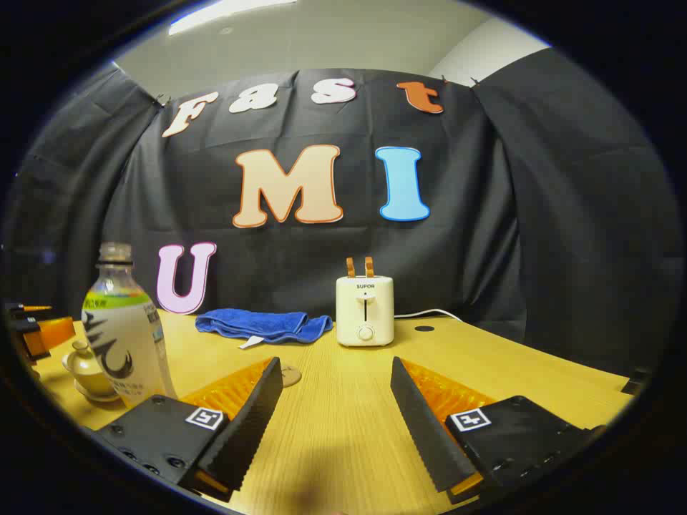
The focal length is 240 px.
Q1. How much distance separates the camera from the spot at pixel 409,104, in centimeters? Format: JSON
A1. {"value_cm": 70.6}

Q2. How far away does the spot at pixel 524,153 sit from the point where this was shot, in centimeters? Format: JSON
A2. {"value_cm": 52.3}

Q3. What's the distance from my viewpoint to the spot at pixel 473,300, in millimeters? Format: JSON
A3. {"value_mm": 672}

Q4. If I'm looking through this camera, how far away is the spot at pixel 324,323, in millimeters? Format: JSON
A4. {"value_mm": 605}

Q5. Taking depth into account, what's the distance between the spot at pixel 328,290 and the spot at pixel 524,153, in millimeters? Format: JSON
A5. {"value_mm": 869}

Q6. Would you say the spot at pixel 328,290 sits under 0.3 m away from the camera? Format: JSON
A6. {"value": false}

